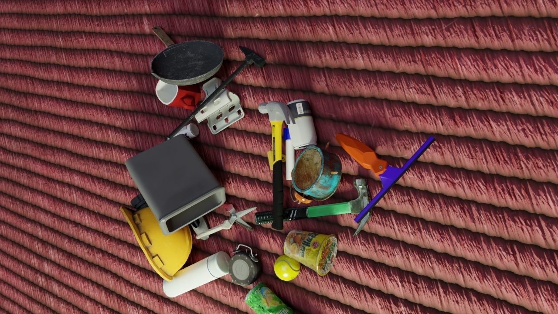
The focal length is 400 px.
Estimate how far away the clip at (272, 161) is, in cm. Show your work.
Edges: (271, 150), (271, 170)
Actual size across the line of sight ≈ 5.3 cm
Size in the image = 170 - 150 = 20 px
Distance from the camera = focal length · actual size / size in the image = 400 · 5.3 / 20 = 106.0 cm
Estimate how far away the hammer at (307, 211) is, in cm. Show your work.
Edges: (256, 223), (368, 186)
Actual size across the line of sight ≈ 29.6 cm
Size in the image = √((368 - 256)² + (223 - 186)²) = 118 px
Distance from the camera = focal length · actual size / size in the image = 400 · 29.6 / 118 = 100.3 cm
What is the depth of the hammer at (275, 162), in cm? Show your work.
Edges: (267, 102), (282, 229)
Actual size across the line of sight ≈ 32.0 cm
Size in the image = √((282 - 267)² + (229 - 102)²) = 128 px
Distance from the camera = focal length · actual size / size in the image = 400 · 32.0 / 128 = 100.0 cm
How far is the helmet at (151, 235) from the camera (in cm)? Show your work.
Edges: (135, 196), (183, 265)
Actual size across the line of sight ≈ 24.3 cm
Size in the image = √((183 - 135)² + (265 - 196)²) = 84 px
Distance from the camera = focal length · actual size / size in the image = 400 · 24.3 / 84 = 115.7 cm
